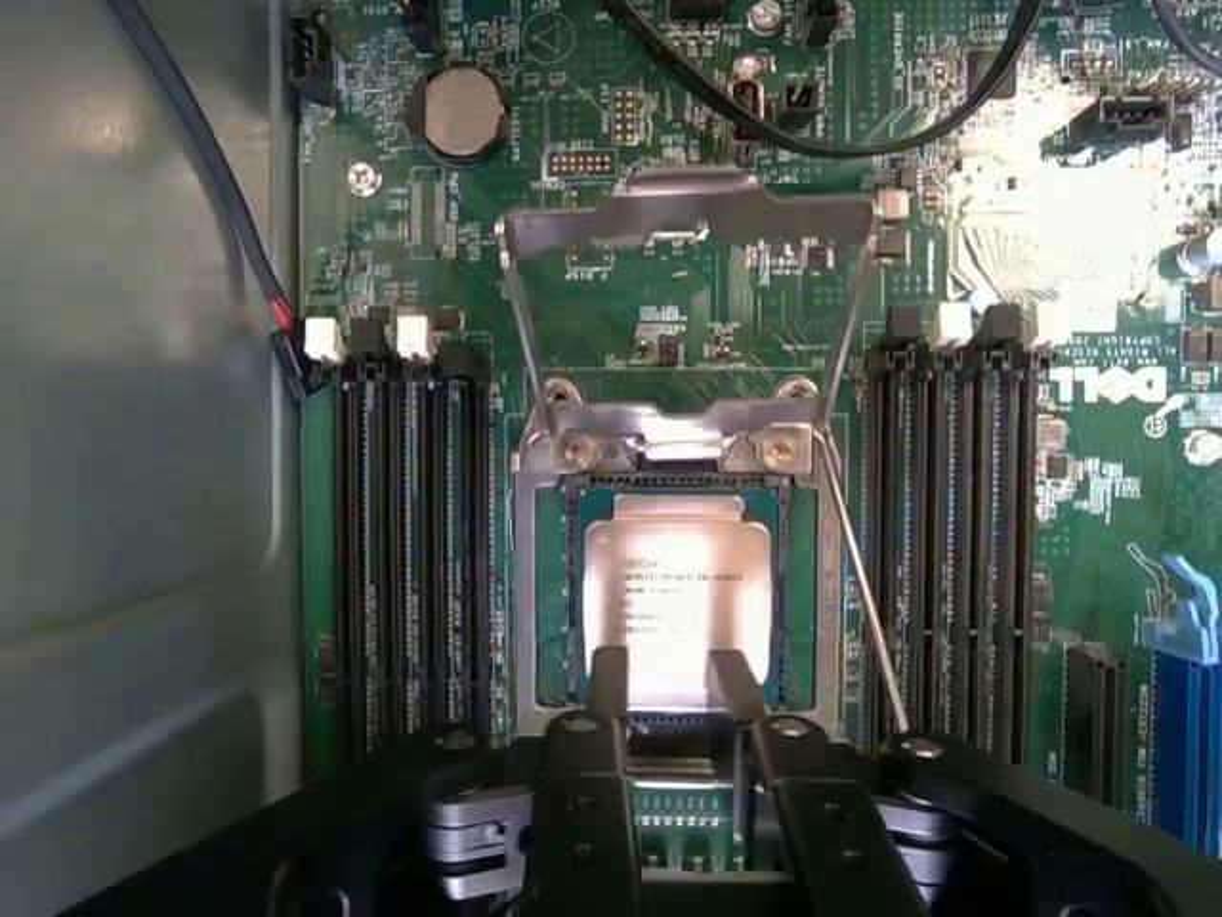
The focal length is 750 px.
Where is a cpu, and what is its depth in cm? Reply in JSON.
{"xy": [676, 593], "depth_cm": 17.2}
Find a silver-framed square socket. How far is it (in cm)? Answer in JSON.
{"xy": [545, 574], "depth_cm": 18.0}
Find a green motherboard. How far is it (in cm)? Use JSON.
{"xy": [573, 287], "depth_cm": 17.9}
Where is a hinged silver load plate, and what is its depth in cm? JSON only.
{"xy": [690, 203], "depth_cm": 11.4}
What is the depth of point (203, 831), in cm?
15.2
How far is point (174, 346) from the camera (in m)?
0.139
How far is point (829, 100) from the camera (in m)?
0.175
